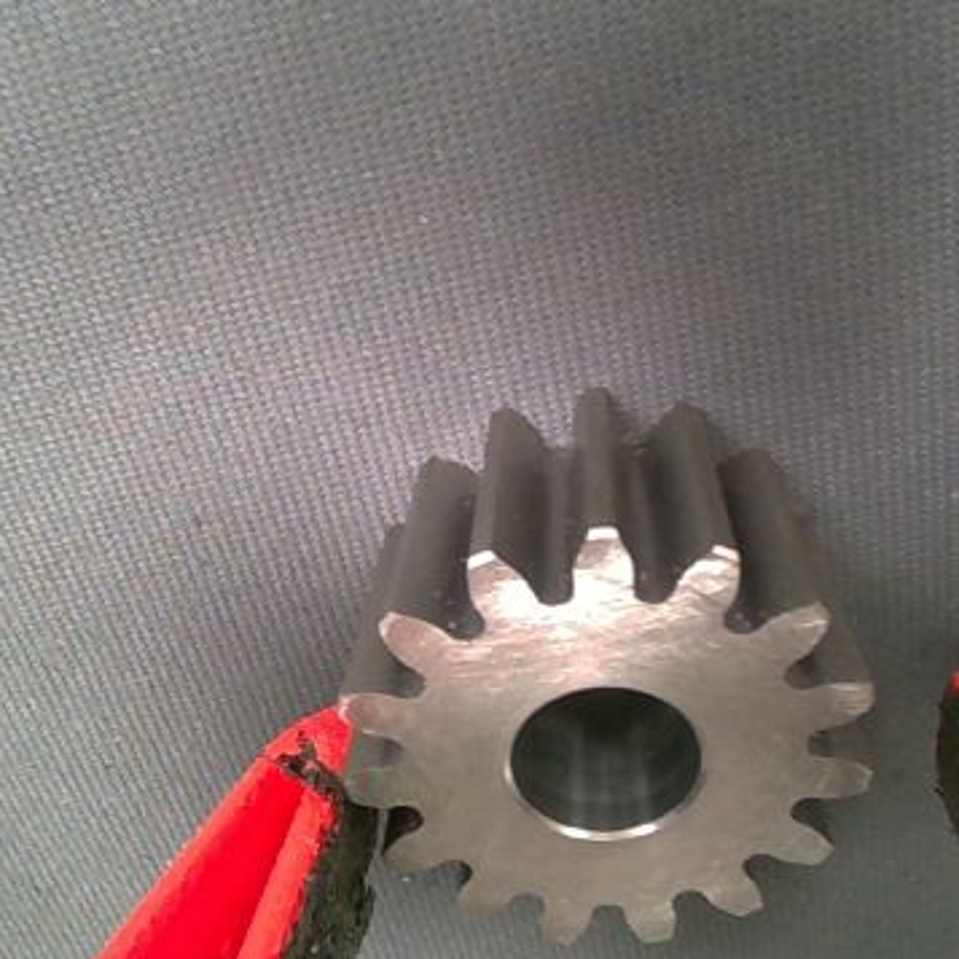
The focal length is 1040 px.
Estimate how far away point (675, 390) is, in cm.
9.3
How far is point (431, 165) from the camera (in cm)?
8.3
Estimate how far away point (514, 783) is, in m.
0.079
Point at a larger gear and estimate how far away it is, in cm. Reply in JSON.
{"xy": [605, 672], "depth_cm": 7.3}
